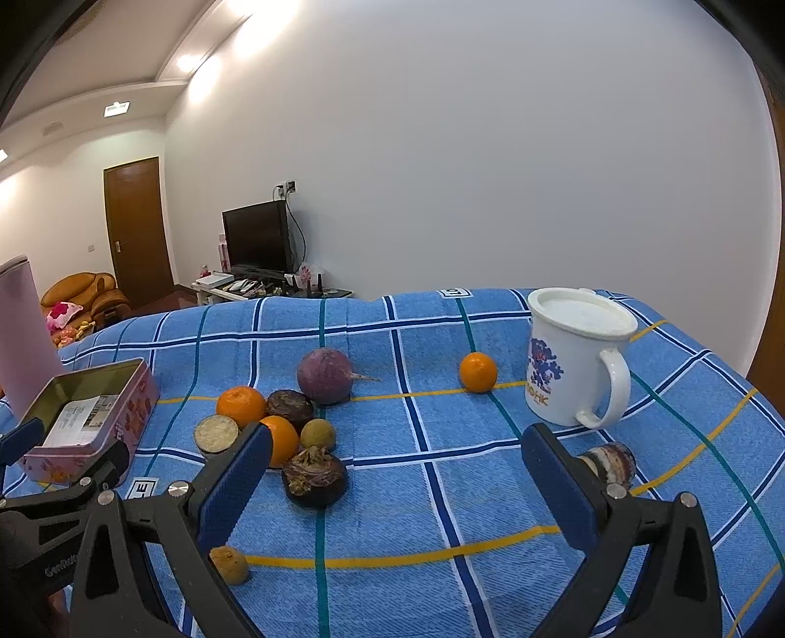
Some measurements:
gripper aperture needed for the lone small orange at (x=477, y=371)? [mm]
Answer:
About 37 millimeters across.
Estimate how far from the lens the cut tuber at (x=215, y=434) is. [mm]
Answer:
Roughly 185 millimeters from the viewpoint.
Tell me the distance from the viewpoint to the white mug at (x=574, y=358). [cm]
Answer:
Maybe 19.6 centimeters.
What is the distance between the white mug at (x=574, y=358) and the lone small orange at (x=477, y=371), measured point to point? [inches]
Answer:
Straight line: 3.7 inches.
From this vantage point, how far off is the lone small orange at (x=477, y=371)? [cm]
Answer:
The depth is 27.0 centimeters.
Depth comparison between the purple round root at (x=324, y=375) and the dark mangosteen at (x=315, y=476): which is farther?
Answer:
The purple round root, I'd say.
